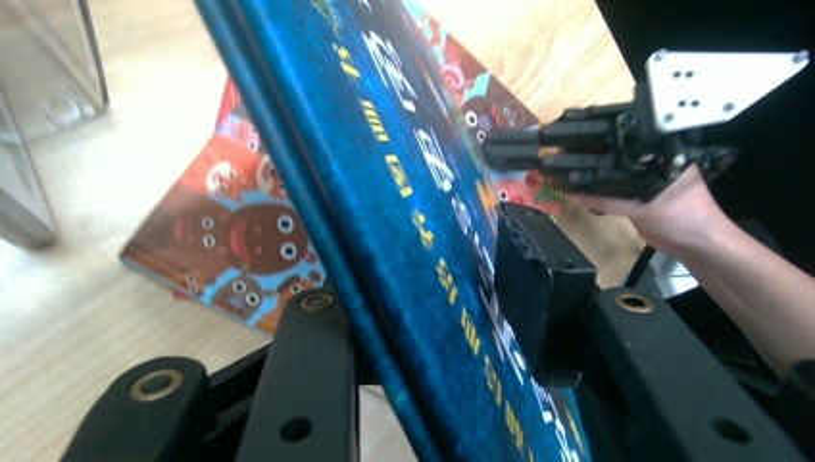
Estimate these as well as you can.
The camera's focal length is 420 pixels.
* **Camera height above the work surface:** 266 mm.
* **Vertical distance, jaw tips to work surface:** 175 mm.
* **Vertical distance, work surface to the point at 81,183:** 0 mm.
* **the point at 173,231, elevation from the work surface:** 21 mm.
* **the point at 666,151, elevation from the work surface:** 131 mm.
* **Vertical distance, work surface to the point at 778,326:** 129 mm.
